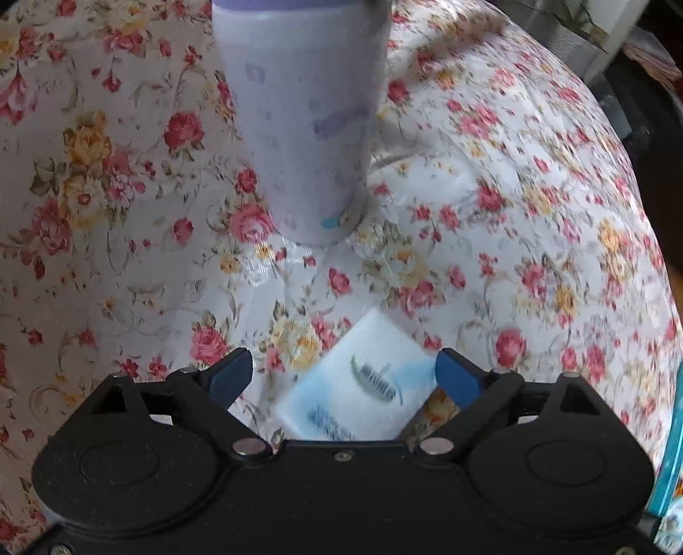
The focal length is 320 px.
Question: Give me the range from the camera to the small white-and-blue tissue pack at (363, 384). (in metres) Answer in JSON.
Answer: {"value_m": 0.136}

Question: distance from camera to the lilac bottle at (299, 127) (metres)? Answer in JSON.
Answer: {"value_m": 0.102}

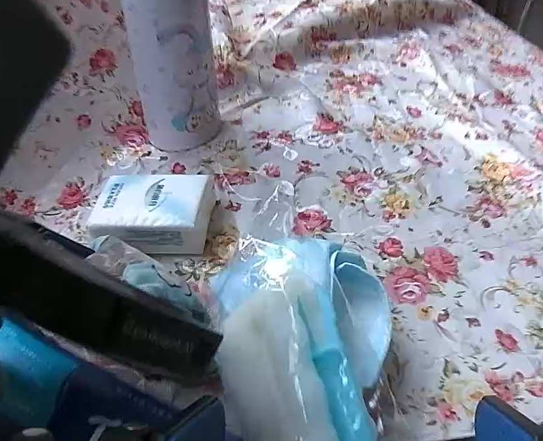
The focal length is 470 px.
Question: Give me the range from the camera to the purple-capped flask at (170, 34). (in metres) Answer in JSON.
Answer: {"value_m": 0.283}

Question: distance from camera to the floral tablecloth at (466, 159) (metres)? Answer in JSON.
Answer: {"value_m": 0.337}

